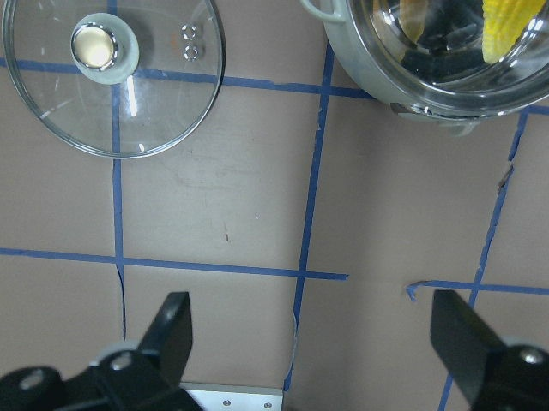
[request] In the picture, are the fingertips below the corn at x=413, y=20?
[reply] Yep
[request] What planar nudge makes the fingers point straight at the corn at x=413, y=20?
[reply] Right by 11.6 cm; up by 17.0 cm
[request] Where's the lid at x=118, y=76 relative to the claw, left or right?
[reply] Left
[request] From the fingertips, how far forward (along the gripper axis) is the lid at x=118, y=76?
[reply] Approx. 28.6 cm
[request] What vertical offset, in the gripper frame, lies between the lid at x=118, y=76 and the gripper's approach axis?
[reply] Up by 11.5 cm
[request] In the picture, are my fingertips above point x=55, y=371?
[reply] Yep
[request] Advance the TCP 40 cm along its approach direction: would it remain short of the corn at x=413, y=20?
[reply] Nope
